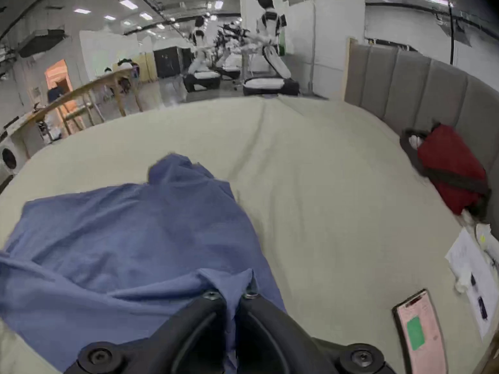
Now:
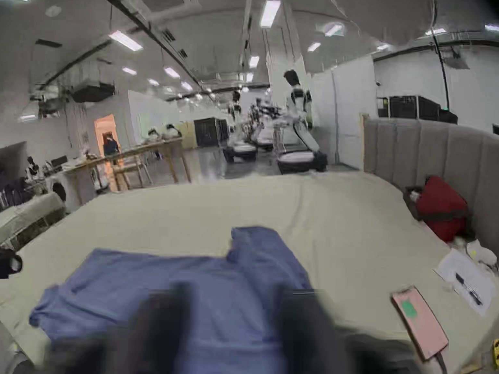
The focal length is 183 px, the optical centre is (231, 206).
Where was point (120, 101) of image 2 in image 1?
[72, 44]
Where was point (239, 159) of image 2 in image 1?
[201, 87]
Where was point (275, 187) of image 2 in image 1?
[227, 110]
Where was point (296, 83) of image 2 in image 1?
[269, 6]
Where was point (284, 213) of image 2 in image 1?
[230, 144]
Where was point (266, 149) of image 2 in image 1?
[232, 77]
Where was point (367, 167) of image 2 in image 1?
[349, 98]
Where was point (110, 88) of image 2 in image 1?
[59, 32]
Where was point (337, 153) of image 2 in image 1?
[312, 83]
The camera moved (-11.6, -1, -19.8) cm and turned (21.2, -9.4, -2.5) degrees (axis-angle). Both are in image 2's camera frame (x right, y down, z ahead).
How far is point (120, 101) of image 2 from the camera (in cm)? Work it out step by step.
Same point in image 1: (72, 44)
Lens distortion: too large to triangulate
Depth by eye ≈ 544.2 cm
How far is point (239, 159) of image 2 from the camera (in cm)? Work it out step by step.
Same point in image 1: (201, 87)
Lens distortion: too large to triangulate
Depth by eye ≈ 377.6 cm
